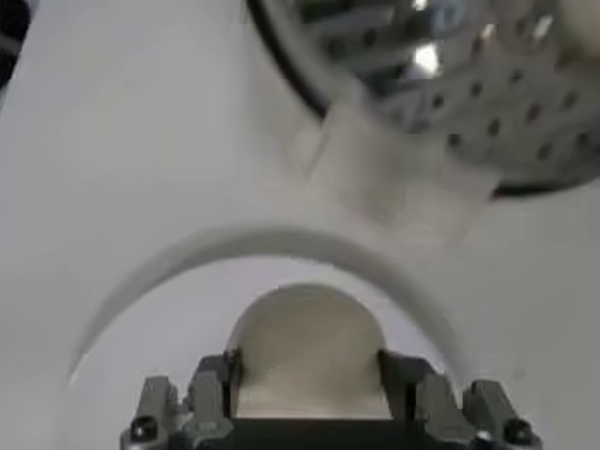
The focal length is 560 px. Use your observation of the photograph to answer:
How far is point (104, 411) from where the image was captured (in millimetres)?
408

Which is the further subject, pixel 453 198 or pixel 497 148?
pixel 497 148

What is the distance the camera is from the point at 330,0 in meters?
0.311

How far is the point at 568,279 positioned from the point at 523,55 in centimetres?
22.7

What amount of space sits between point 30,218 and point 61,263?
4.2 centimetres

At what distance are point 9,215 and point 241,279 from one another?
18.6cm

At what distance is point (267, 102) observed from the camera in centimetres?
45.3

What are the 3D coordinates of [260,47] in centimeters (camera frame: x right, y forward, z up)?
(-3.2, 45.5, 14.3)

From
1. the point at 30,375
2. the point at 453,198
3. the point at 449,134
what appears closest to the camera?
the point at 453,198

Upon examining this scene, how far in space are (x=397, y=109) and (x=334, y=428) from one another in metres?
0.202

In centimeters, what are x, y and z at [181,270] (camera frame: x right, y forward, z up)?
(-9.3, 43.8, -3.6)

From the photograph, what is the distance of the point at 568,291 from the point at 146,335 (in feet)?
1.125

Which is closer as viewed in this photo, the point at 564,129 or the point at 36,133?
the point at 564,129

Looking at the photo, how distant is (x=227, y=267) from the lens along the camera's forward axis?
417mm

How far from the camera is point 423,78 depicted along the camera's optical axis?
0.316m

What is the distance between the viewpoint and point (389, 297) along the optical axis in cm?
43.2

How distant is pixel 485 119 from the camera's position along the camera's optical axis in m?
0.319

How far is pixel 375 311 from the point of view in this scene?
432mm

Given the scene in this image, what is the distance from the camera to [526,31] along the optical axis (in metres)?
0.322

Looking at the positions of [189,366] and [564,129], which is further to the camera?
[189,366]

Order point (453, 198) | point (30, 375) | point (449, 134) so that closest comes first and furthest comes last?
point (453, 198), point (449, 134), point (30, 375)

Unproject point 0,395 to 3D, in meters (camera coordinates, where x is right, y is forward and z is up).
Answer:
(-0.227, 0.417, -0.130)

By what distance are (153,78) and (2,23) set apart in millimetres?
625
